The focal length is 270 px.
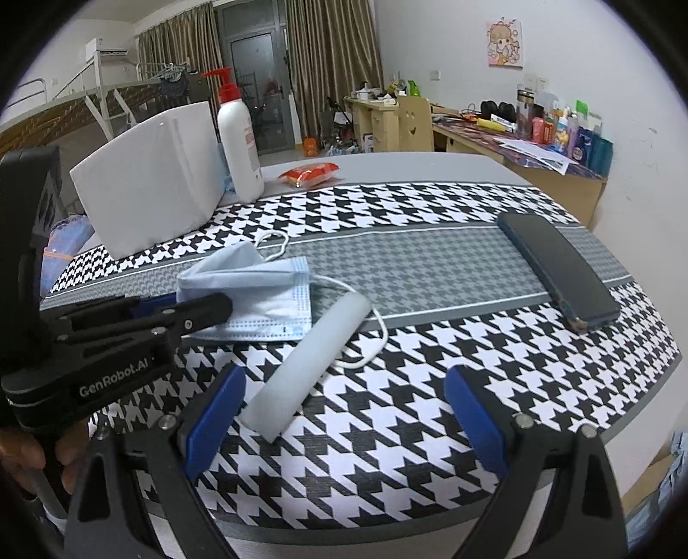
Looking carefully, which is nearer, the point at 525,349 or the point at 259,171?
the point at 525,349

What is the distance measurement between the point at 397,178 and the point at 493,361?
29.9 cm

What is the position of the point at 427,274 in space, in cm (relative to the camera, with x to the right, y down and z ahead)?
(6.5, -1.5, 20.2)

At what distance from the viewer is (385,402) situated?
132mm

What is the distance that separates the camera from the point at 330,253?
0.23 metres

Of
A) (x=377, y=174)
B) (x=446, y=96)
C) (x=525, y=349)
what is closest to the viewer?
(x=525, y=349)

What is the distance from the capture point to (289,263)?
0.545 ft

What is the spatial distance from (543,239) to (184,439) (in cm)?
30.7

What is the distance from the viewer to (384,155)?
1.446 ft

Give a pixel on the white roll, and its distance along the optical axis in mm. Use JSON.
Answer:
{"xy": [310, 361], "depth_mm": 141}

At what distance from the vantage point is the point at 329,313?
0.16 metres

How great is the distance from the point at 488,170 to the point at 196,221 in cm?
47.7

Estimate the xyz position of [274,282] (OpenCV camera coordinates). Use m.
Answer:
(-0.044, -0.007, 0.161)

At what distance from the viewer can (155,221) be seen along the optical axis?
0.858 feet

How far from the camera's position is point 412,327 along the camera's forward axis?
16.7 centimetres

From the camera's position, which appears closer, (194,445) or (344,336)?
(194,445)

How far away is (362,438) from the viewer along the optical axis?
119mm

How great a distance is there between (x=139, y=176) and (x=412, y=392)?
0.34 meters
